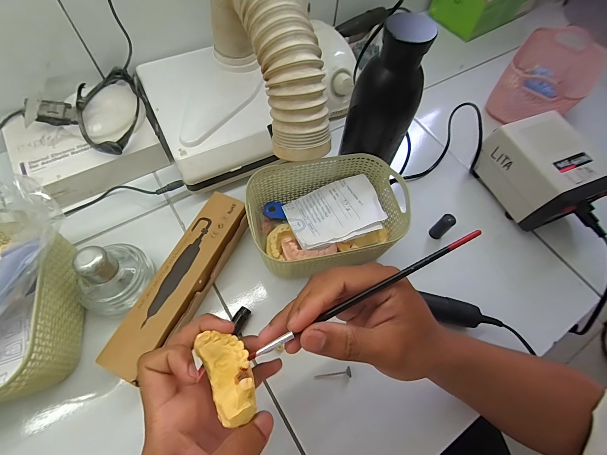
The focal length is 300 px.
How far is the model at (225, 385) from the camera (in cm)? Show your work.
Opposite edges: (211, 330), (245, 424)
True size ≈ 7.2 cm
Size in pixels = √((245 − 211)² + (424 − 330)²) = 100 px
Distance = focal length × true size ÷ size in pixels = 300 × 7.2 ÷ 100 = 21.6 cm
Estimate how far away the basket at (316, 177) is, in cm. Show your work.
Opposite edges: (246, 216), (411, 216)
True size ≈ 19.4 cm
Size in pixels = 411 − 246 = 165 px
Distance = focal length × true size ÷ size in pixels = 300 × 19.4 ÷ 165 = 35.3 cm
